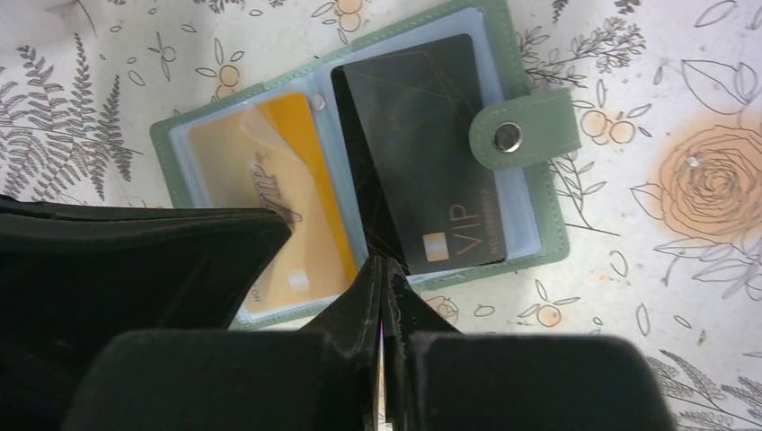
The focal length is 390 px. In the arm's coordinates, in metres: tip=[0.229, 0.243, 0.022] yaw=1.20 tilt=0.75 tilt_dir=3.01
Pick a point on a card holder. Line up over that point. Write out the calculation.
Card holder: pixel (527, 120)
Where the gripper would land: (392, 256)
Offset right in the image ≈ 0.049 m
Offset up in the image ≈ 0.053 m
Image right, in the arm's axes = (cos(yaw), sin(yaw)) = (cos(1.20), sin(1.20)) = (0.362, 0.932)
Image up, in the arm's axes = (-sin(yaw), cos(yaw)) = (-0.932, 0.362)
Move = offset right × image right + offset up × image up = 0.049 × (0.362, 0.932) + 0.053 × (-0.932, 0.362) = (-0.032, 0.065) m
Target = tip + move = (0.229, 0.243) + (-0.032, 0.065) = (0.197, 0.308) m
Distance to move = √((-0.032)² + 0.065²) = 0.072 m
Lined up before the move (within 0.02 m)? 0.072 ≥ 0.02, so no
